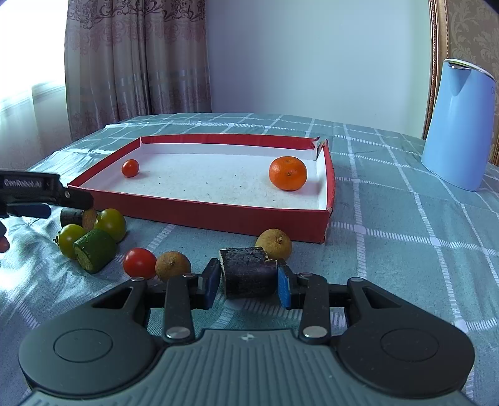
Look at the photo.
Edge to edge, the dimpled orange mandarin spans 45 mm.
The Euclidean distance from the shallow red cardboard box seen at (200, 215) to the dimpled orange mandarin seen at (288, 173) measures 111 mm.
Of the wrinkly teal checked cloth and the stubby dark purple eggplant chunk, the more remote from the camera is the wrinkly teal checked cloth.
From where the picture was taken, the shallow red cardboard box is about 210 mm away.
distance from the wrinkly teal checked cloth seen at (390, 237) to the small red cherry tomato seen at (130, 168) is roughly 348 mm
